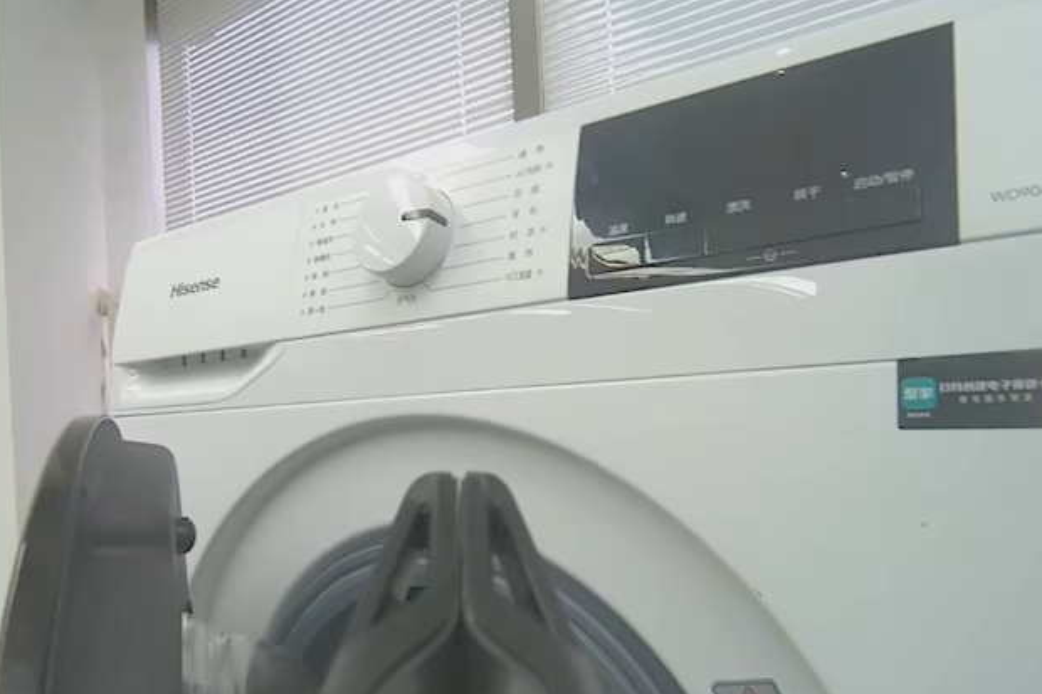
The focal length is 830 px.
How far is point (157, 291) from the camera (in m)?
0.58
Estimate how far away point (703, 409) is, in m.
0.34
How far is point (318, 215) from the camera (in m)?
0.51
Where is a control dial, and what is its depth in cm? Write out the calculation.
Pixel: (405, 229)
Edges: (376, 275), (431, 186)
Apparent span = √((431 − 376)² + (275 − 186)²) = 105 px
Physical span ≈ 5.5 cm
Distance from the camera = focal length × physical span ÷ apparent span = 830 × 5.5 ÷ 105 = 43.5 cm
